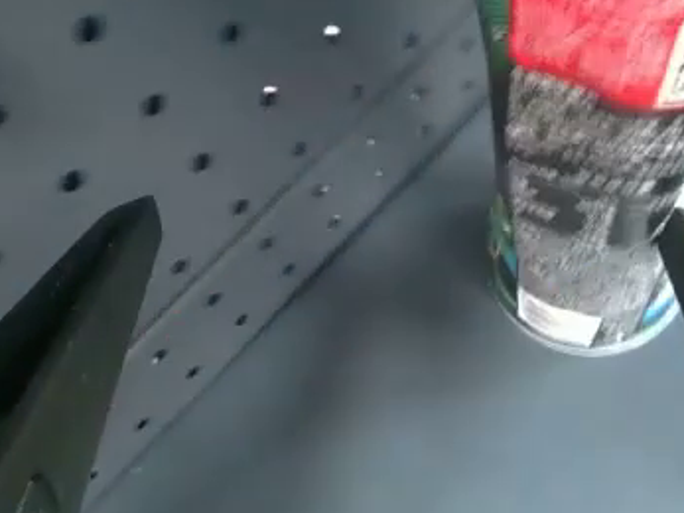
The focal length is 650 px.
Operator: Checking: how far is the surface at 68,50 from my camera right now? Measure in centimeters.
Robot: 12.4 cm.
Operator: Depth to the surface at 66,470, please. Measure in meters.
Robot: 0.088 m.
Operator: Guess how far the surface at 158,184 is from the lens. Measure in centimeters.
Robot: 16.2 cm.
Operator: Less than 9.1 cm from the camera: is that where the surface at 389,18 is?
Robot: No.
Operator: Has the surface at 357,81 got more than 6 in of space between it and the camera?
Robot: Yes.
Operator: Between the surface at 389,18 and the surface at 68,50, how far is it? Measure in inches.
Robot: 3.8 in.
